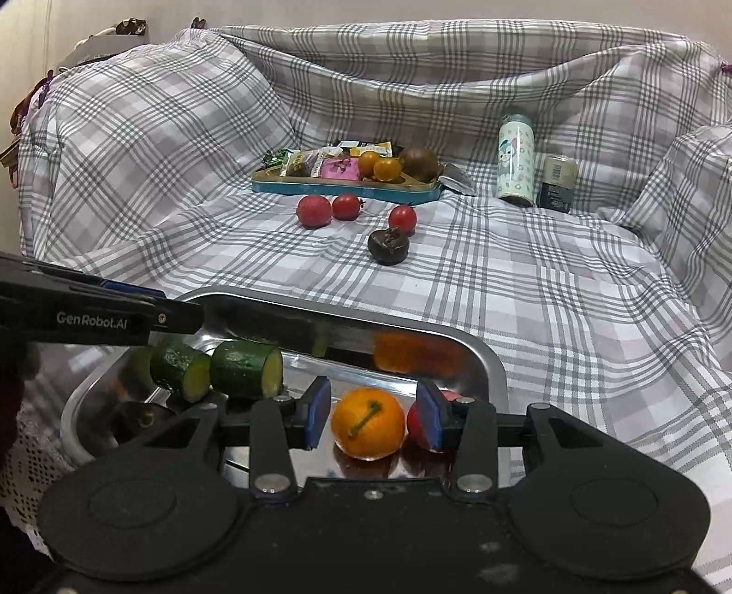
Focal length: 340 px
Please identify which of the surface at (597,420) and the surface at (413,231) is nearest the camera. The surface at (597,420) is closer.
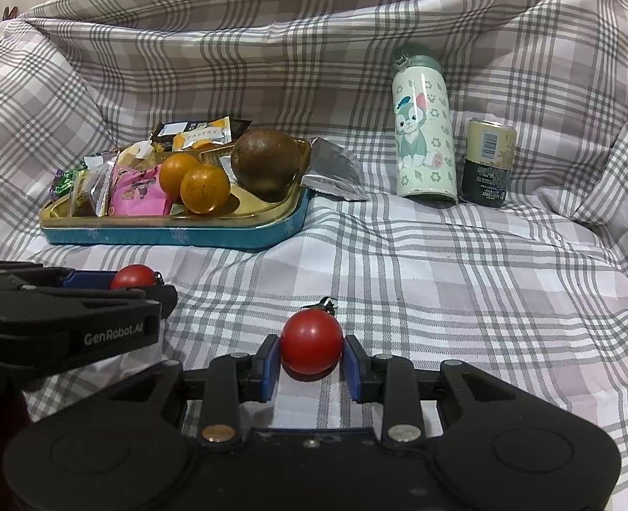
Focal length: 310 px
Please identify which of the surface at (279,67) and the surface at (130,318) is nearest the camera. The surface at (130,318) is closer.
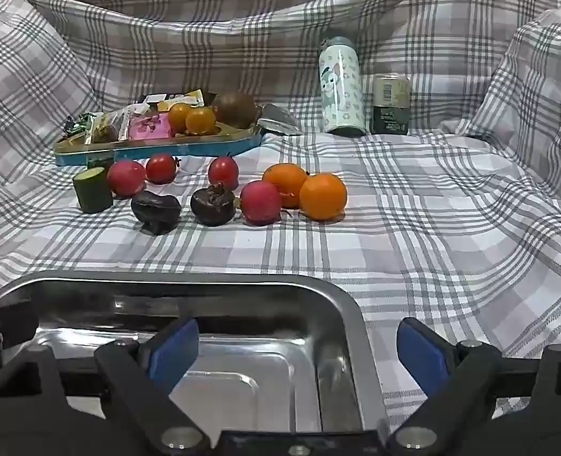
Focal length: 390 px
Please identify which of the surface at (312,252) and the surface at (196,140) is nearest the camera. The surface at (312,252) is closer.
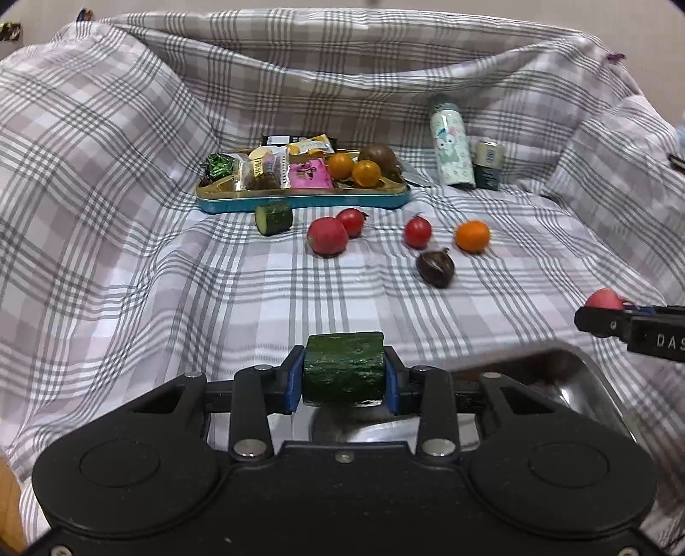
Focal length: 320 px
Please identify which of the surface at (302,424) and the surface at (273,484) is nearest the camera. The surface at (273,484) is closer.
